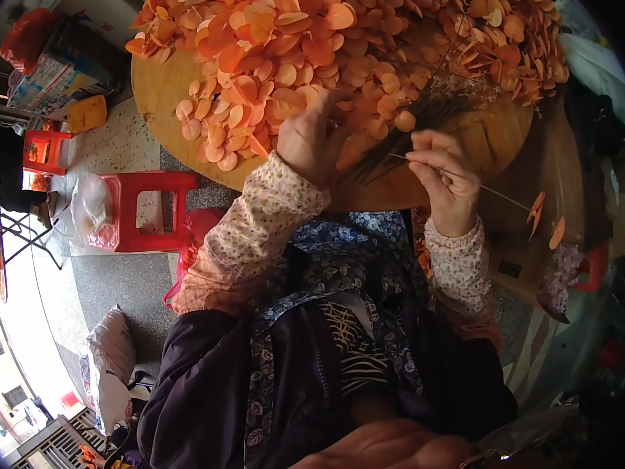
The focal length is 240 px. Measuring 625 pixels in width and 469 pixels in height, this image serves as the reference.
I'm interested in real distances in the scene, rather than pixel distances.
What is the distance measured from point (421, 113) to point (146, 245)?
0.90 meters

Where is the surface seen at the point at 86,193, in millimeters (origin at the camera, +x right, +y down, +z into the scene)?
(-765, -137, 532)

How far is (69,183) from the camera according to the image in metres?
1.10

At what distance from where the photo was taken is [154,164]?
3.483 feet

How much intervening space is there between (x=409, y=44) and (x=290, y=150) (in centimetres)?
30.7

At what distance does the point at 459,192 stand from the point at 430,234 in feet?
0.26

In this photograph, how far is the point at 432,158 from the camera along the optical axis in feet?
0.68

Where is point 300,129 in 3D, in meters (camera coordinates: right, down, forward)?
(-0.010, -0.097, 0.207)

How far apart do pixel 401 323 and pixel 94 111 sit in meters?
1.90

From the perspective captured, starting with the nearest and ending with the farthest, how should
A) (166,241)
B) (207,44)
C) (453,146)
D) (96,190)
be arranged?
(453,146) < (207,44) < (96,190) < (166,241)

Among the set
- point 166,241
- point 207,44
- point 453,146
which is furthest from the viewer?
point 166,241

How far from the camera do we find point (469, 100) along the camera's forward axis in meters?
0.28

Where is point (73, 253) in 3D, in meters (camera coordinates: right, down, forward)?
(-1.853, 0.166, 1.164)

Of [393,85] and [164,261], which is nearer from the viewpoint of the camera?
[393,85]

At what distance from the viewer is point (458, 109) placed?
0.29m

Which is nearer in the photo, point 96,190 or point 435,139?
point 435,139

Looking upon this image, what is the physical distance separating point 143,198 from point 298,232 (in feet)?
3.68

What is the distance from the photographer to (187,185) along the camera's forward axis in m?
0.96

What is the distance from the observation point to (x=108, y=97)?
994 millimetres

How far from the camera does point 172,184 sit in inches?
33.40

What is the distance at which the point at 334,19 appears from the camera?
217 millimetres

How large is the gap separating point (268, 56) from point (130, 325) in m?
1.69

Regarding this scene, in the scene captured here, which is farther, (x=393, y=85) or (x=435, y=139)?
(x=393, y=85)
